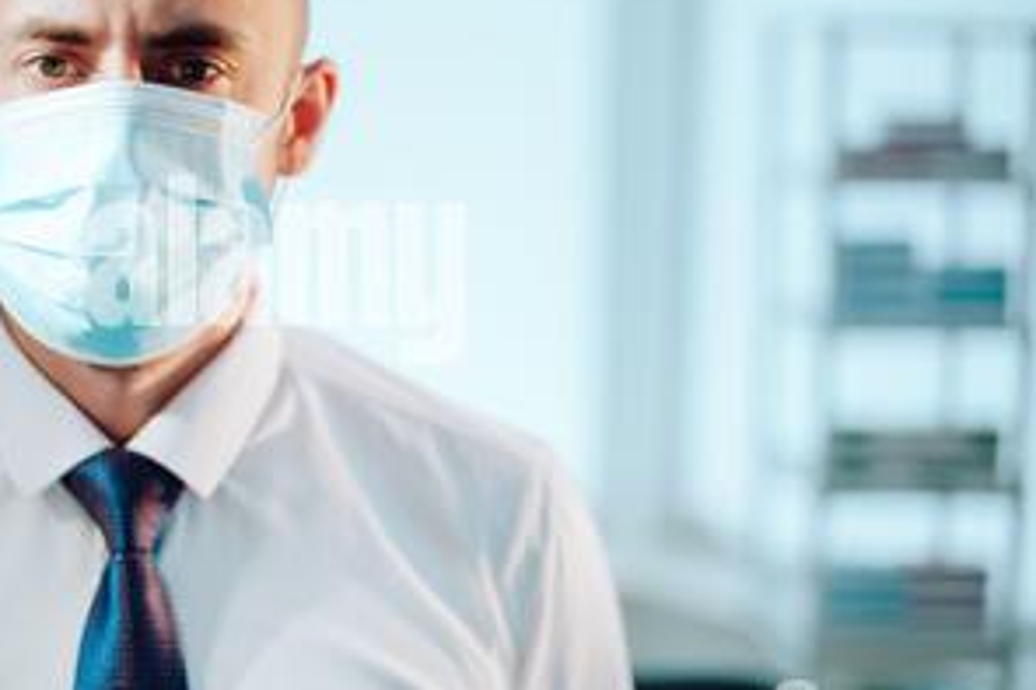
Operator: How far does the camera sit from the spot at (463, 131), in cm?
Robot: The camera sees the spot at (463, 131) at a depth of 99.7 centimeters.
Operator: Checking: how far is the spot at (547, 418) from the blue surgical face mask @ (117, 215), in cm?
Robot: The segment joining the spot at (547, 418) and the blue surgical face mask @ (117, 215) has a length of 25.0 centimeters.
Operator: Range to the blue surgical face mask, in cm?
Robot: The camera sees the blue surgical face mask at a depth of 90.8 centimeters.
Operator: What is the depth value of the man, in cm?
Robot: From the lens, the man is about 93.1 centimeters away.
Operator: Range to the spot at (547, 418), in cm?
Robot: From the lens, the spot at (547, 418) is about 100.1 centimeters away.
